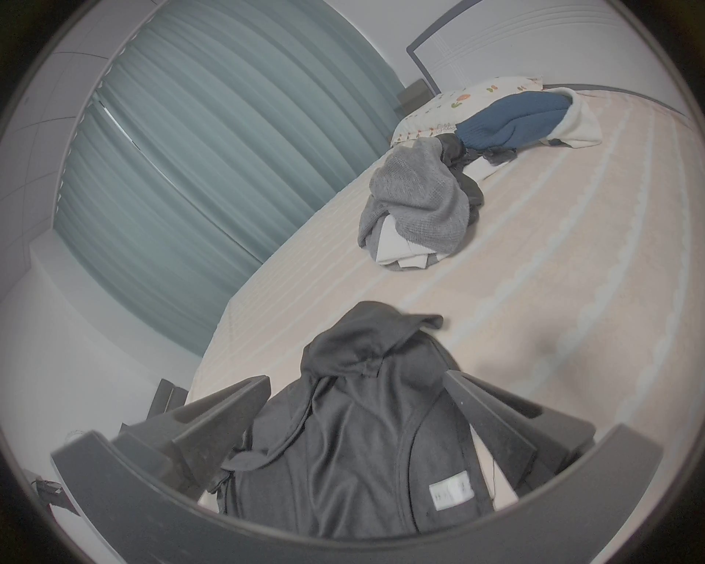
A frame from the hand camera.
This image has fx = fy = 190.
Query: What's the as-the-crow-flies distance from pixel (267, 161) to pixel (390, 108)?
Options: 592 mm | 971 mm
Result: 971 mm
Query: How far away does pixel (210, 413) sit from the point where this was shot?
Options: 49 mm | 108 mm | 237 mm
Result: 49 mm
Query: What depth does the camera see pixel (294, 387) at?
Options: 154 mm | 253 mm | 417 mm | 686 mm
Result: 253 mm
